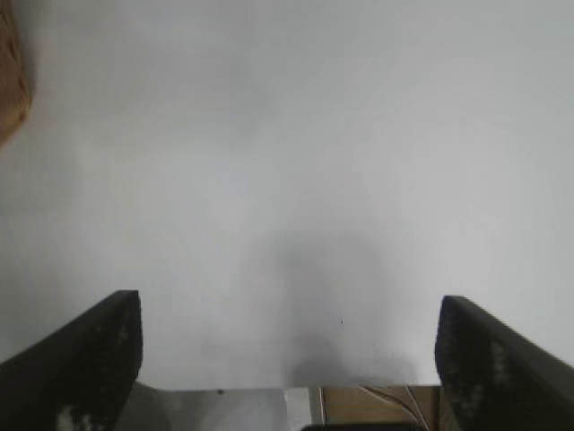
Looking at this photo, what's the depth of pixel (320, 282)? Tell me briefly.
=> Maybe 31.2 cm.
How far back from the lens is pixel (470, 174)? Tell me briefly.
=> Roughly 29.3 cm.
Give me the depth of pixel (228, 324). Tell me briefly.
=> It's 32.3 cm away.
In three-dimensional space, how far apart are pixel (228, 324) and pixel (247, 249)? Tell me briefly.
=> Just about 5.7 cm.
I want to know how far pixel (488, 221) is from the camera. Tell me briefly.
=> It's 29.8 cm away.
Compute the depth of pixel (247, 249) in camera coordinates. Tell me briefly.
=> Roughly 31.1 cm.
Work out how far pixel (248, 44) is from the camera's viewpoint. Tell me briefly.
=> About 28.6 cm.
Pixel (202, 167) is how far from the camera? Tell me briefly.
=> The depth is 30.2 cm.
